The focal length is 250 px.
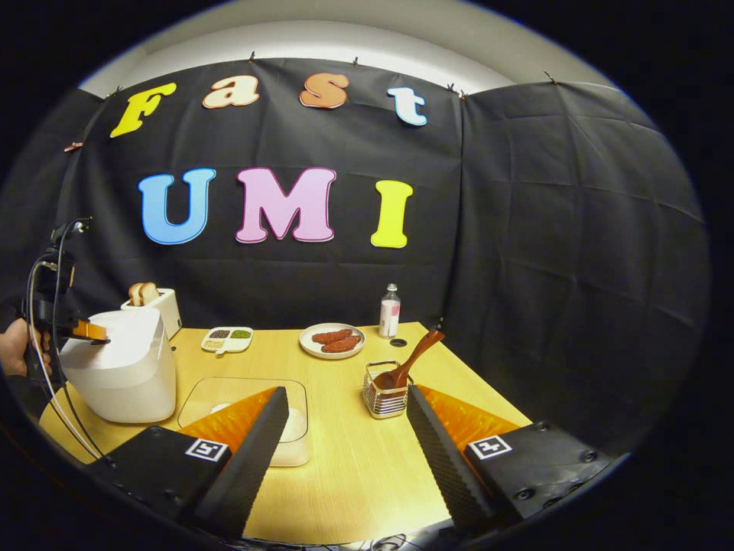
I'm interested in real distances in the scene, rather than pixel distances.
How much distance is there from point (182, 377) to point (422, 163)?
128.0 centimetres

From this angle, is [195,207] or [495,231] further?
[495,231]

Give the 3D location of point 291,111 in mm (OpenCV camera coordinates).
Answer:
(-277, -738, 722)

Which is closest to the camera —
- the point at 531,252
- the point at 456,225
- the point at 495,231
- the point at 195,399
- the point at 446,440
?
the point at 446,440

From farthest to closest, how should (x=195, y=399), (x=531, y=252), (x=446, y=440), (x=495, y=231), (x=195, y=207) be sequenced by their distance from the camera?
1. (x=495, y=231)
2. (x=531, y=252)
3. (x=195, y=207)
4. (x=195, y=399)
5. (x=446, y=440)

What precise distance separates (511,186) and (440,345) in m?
0.814

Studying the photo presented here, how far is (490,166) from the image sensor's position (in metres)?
0.951

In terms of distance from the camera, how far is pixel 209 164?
66.4 cm

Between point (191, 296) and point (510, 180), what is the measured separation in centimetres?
141.7

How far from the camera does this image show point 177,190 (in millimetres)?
638

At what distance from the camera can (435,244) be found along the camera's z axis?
111.0cm

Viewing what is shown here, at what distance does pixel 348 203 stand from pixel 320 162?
215 millimetres

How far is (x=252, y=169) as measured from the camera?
28.91 inches

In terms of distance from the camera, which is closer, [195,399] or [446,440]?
[446,440]

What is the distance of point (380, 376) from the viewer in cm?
45.8

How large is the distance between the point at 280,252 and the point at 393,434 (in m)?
0.744

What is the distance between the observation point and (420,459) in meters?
0.302

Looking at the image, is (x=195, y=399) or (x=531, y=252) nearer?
(x=195, y=399)

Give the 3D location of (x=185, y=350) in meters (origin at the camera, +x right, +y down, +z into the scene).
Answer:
(-0.559, 0.264, 0.570)

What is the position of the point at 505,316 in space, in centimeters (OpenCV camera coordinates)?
(59.2, 19.1, 91.2)

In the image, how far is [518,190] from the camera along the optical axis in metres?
0.845

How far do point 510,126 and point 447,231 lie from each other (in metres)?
0.717

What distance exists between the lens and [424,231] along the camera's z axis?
107.3 centimetres
